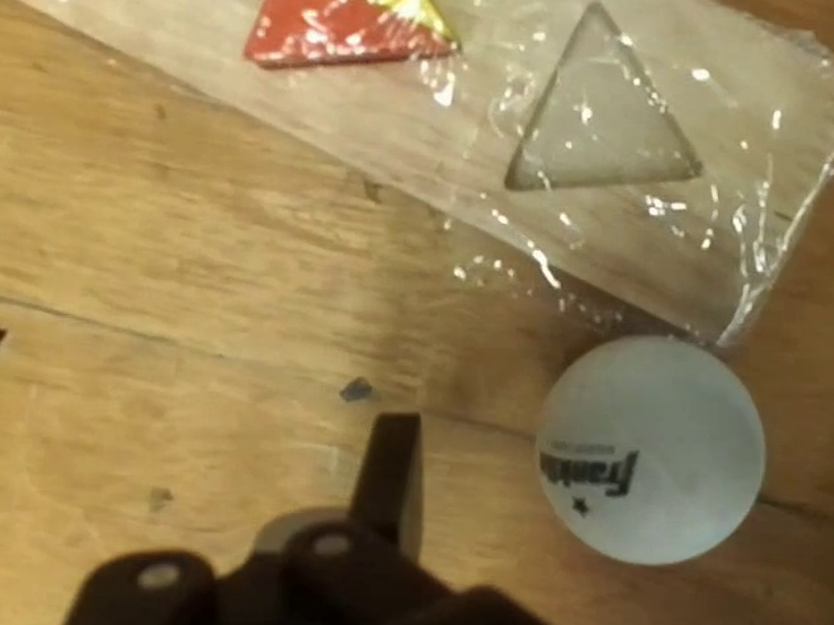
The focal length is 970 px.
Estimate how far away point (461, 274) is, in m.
0.19
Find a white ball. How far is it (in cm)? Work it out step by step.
Pixel: (651, 438)
Endpoints: (539, 450), (764, 450)
Size in the image = 764 - 539 = 225 px
Actual size ≈ 3.7 cm
Depth = focal length × actual size / size in the image = 970 × 3.7 / 225 = 16.0 cm
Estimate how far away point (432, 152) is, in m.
0.17
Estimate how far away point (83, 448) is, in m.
0.20
